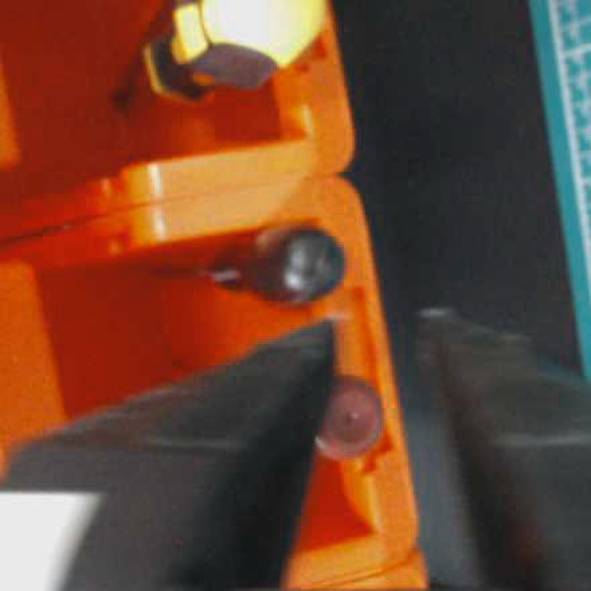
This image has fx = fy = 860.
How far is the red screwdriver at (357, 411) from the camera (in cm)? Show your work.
Physical size ≈ 1.8 cm
Endpoints: (341, 458), (367, 384)
Size in the image = √((367 - 341)² + (458 - 384)²) = 78 px
Distance = focal length × physical size / size in the image = 860 × 1.8 / 78 = 19.8 cm
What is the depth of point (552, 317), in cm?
36.7
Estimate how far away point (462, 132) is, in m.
0.387
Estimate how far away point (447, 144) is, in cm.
39.5
